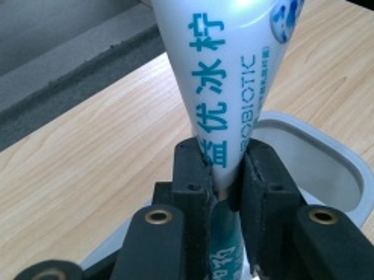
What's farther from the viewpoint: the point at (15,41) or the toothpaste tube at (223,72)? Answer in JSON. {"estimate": "point at (15,41)"}
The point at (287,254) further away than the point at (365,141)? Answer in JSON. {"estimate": false}
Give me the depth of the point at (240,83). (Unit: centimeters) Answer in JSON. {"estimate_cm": 7.5}
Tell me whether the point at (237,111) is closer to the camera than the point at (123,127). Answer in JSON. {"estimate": true}
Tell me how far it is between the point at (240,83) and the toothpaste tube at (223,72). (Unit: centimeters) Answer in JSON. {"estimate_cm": 0.5}
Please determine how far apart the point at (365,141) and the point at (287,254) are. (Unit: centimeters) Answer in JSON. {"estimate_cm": 26.2}
